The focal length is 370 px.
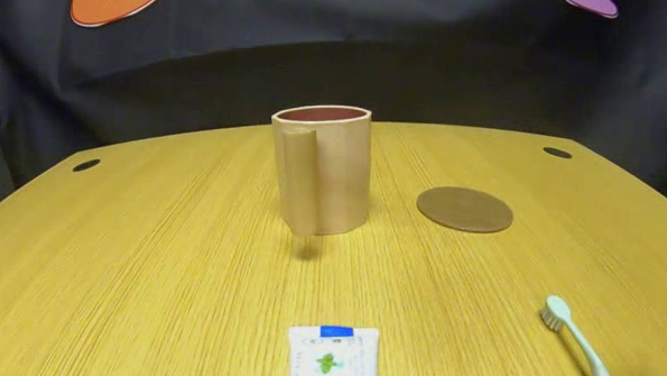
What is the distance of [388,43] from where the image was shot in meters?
0.580

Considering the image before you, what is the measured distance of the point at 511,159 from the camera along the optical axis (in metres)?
0.463

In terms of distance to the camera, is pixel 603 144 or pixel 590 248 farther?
pixel 603 144

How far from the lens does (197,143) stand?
55.5 cm

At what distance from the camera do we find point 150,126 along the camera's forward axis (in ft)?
2.092

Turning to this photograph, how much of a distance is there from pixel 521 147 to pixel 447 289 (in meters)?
0.424

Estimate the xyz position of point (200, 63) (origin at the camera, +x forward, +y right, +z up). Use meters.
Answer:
(0.591, -0.235, 0.272)

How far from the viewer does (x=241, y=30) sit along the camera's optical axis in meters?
0.571

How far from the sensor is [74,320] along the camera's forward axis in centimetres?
18.0

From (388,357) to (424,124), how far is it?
530mm

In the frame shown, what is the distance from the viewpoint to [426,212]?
305 mm

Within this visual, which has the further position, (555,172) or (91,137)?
(91,137)

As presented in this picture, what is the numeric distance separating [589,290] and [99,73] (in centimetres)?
83.2

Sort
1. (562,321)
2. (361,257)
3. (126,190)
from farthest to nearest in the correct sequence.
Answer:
(126,190) > (361,257) > (562,321)

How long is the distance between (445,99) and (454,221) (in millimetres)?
417

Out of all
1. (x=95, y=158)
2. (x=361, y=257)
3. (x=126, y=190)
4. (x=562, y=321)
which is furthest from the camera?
(x=95, y=158)

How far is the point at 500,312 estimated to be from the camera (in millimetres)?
187

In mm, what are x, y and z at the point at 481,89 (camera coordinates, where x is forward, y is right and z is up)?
(610, 265, 224)

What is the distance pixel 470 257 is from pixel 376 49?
0.479 meters

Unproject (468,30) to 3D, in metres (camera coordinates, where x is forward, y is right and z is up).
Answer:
(0.560, 0.229, 0.339)

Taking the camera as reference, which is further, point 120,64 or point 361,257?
point 120,64

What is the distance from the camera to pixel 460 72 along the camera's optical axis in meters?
0.599

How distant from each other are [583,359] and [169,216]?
35.0 centimetres
